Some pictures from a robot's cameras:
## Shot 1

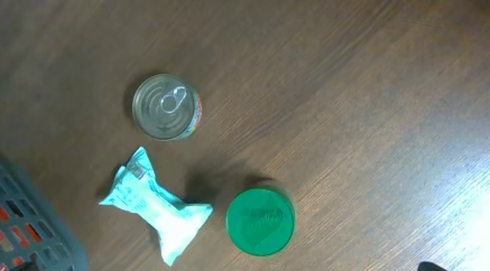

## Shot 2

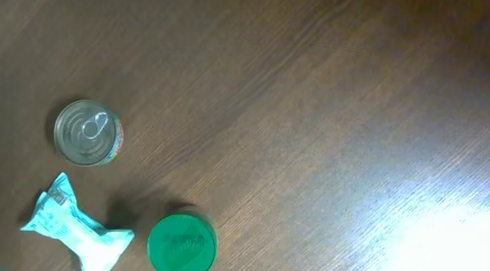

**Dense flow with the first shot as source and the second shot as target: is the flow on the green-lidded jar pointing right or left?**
left

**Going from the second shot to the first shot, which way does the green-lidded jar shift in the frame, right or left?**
right

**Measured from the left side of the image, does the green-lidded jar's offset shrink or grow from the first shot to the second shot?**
shrink

